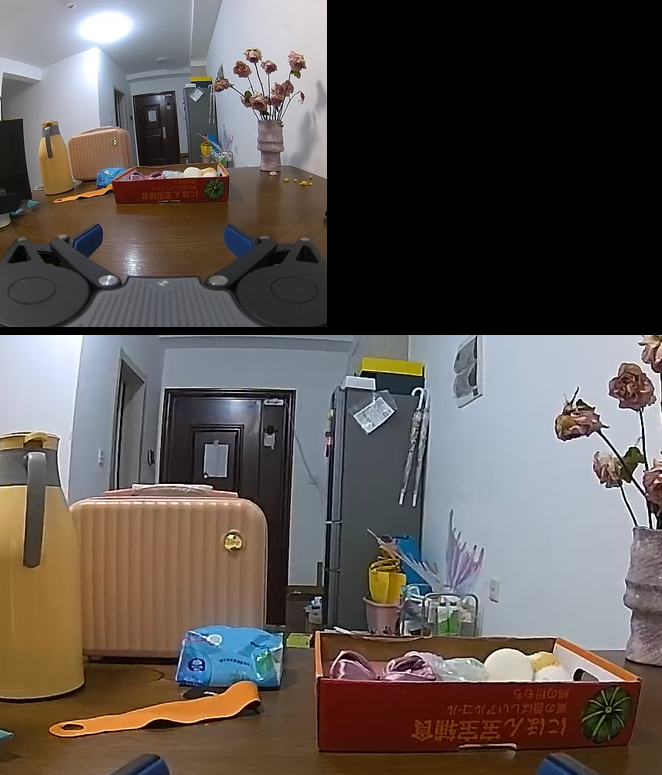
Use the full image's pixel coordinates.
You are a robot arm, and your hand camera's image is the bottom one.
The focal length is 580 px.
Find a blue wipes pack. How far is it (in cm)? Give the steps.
Pixel: (231, 656)
Opposite edges: (178, 658), (282, 658)
Size in the image = 282 - 178 = 104 px
Actual size ~ 13.2 cm
Distance from the camera = focal length * actual size / size in the image = 580 * 13.2 / 104 = 73.6 cm
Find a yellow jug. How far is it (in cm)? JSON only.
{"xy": [27, 574], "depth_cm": 56.4}
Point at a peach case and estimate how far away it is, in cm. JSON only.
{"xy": [169, 577], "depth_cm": 77.8}
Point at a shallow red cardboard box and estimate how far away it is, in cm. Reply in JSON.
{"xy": [475, 721], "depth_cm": 52.3}
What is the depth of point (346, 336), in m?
4.608
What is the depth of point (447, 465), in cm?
294.8
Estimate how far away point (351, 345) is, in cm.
472.4
